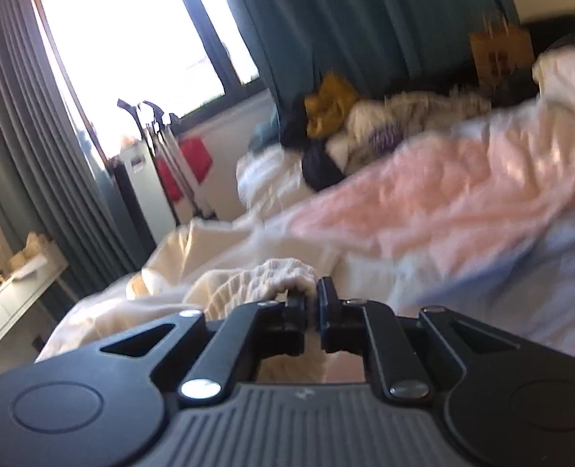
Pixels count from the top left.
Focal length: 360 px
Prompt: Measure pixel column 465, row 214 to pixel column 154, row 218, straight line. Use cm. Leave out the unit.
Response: 94.3

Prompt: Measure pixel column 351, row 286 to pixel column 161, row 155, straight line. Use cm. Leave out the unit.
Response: 120.7

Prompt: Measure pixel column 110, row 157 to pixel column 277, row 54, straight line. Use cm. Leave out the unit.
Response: 106.4

